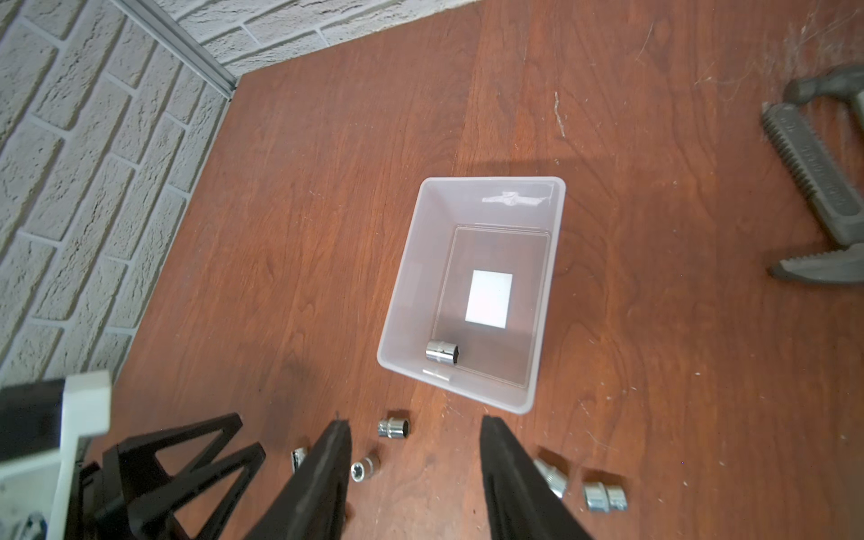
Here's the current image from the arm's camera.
Before I do anything, I need to know how wide the white square near [488, 299] is. Answer in a sentence. Answer: The real width of the white square near [488, 299] is roughly 3.6 centimeters.
Length of the straight line joining the white square near [488, 299] and the box near [420, 280]? Answer in a sentence. Answer: The estimated distance from the box near [420, 280] to the white square near [488, 299] is 6.4 centimeters.
